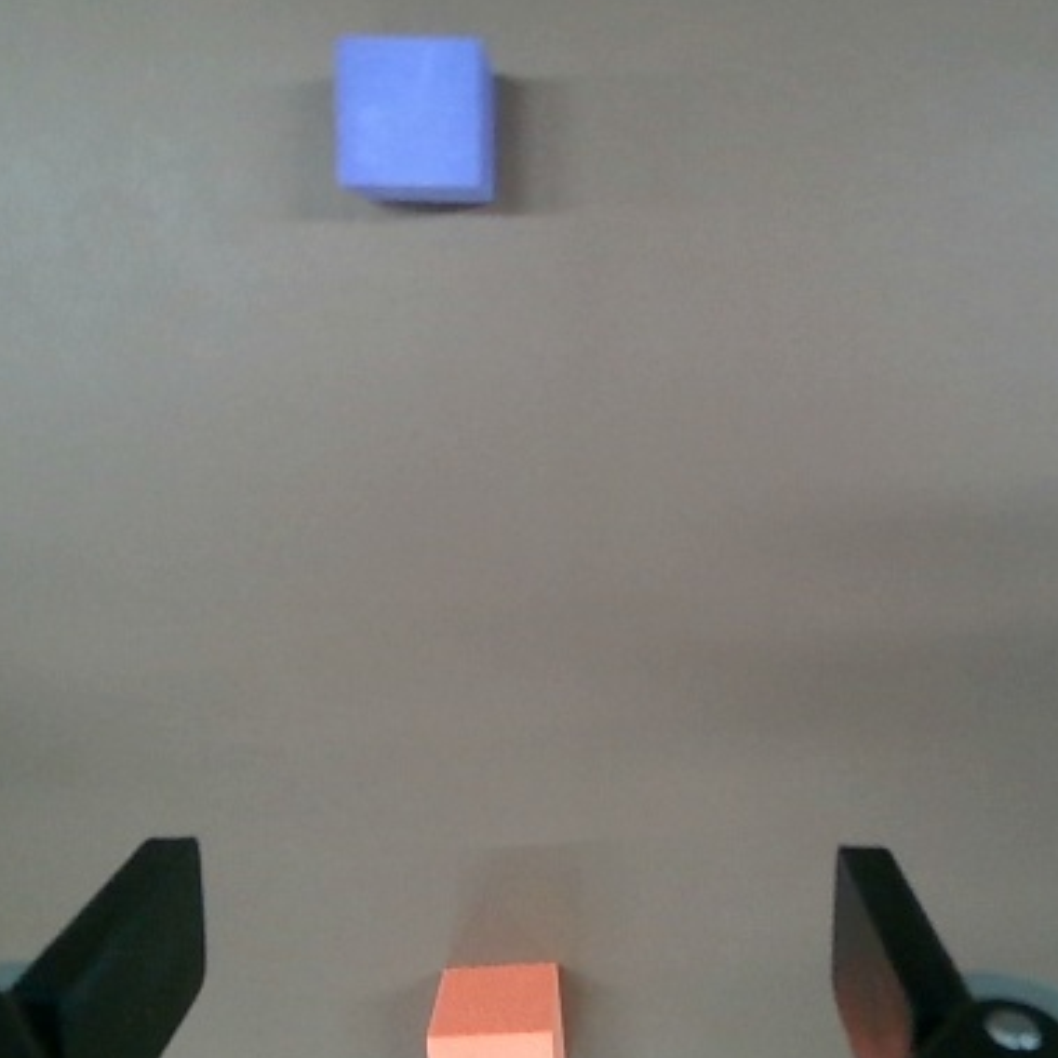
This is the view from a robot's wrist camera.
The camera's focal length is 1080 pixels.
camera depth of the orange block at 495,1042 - 51.3cm
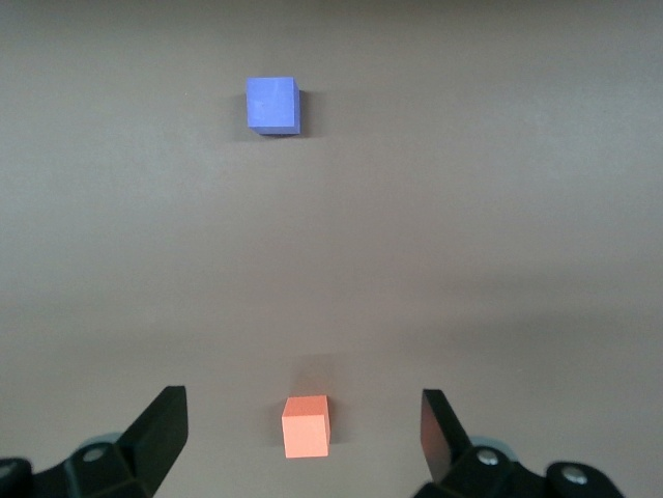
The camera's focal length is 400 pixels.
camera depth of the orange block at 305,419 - 56.3cm
